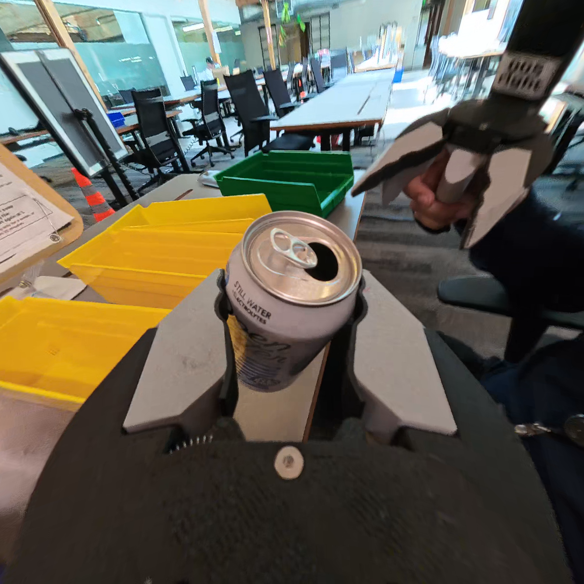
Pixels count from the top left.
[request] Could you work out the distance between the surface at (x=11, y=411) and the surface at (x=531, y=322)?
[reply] 80 centimetres.
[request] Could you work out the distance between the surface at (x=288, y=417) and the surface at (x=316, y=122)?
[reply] 188 centimetres.
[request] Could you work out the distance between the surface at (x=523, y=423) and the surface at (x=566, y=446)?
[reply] 4 centimetres.
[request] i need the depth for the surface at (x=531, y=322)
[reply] 44 centimetres.
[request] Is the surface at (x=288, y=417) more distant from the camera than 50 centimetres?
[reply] No.
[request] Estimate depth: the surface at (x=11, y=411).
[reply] 31 centimetres.
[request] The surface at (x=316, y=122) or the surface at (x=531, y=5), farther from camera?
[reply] The surface at (x=316, y=122).
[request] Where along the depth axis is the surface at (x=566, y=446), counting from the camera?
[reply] 24 centimetres.
